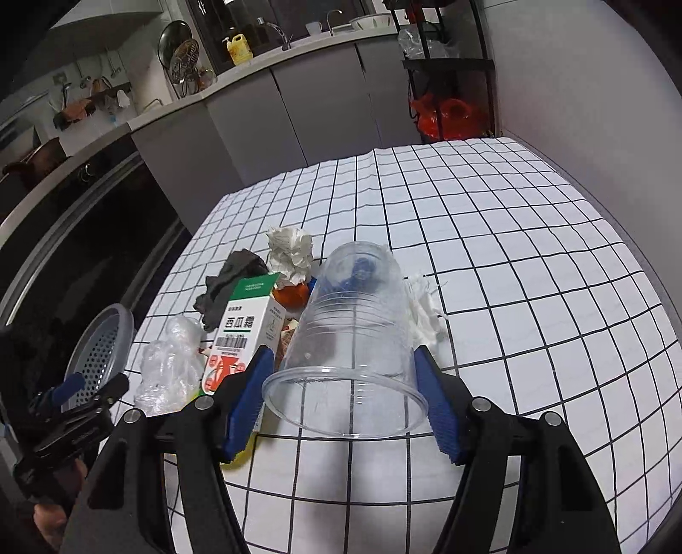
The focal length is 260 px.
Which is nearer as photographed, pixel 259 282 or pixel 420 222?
pixel 259 282

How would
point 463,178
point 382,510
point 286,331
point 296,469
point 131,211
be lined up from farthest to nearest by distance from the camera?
point 131,211
point 463,178
point 286,331
point 296,469
point 382,510

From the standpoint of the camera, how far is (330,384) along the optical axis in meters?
0.14

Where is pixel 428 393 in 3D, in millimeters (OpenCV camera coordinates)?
(33, 40, 92)

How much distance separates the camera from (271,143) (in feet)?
3.37

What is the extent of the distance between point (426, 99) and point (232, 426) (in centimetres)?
94.7

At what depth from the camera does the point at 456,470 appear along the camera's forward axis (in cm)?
12.5

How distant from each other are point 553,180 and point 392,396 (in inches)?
16.13

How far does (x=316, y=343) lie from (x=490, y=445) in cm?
7.0

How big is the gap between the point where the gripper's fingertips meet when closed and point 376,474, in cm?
8.5

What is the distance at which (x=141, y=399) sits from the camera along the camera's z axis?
6.92 inches

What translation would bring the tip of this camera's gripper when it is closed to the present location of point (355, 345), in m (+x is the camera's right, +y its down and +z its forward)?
(0.003, -0.016, -0.035)

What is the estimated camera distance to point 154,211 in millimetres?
645

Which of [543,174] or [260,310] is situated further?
[543,174]

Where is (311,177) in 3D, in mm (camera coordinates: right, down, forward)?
(-60, -214, 464)

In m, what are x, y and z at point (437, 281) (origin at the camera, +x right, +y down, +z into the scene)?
(0.087, -0.008, 0.228)

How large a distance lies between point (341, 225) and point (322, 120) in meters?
0.89

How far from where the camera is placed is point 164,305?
33.0cm

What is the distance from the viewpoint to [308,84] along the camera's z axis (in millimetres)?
812

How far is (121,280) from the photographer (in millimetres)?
522

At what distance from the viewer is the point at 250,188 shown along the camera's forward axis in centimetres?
52.8

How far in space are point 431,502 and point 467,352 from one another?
11.1 cm

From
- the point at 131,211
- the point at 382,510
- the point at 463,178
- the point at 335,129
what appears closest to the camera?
the point at 382,510

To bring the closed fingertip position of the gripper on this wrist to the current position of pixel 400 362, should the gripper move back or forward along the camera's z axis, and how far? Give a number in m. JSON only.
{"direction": "back", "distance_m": 0.035}

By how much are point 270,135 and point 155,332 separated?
1030 mm

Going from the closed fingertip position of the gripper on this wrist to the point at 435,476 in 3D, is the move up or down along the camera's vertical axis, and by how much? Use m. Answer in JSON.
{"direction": "down", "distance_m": 0.080}

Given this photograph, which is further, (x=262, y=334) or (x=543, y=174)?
(x=543, y=174)
